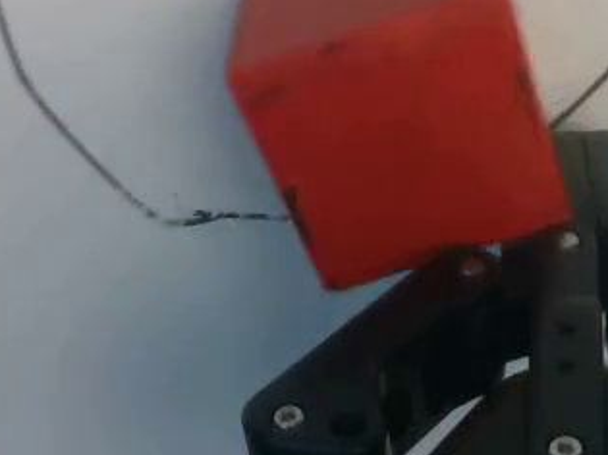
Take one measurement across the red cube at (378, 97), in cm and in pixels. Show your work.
Physical size ≈ 4.6 cm
Edge pixels: (254, 134), (525, 55)
Size in pixels = √((525 − 254)² + (134 − 55)²) = 282 px
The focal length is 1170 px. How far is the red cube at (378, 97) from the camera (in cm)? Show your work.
Distance from the camera = focal length × physical size ÷ size in pixels = 1170 × 4.6 ÷ 282 = 19.1 cm
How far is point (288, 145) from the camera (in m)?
0.19
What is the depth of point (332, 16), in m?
0.19
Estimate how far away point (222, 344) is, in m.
0.30
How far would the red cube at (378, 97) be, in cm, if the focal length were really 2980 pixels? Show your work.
Distance from the camera = focal length × physical size ÷ size in pixels = 2980 × 4.6 ÷ 282 = 48.6 cm
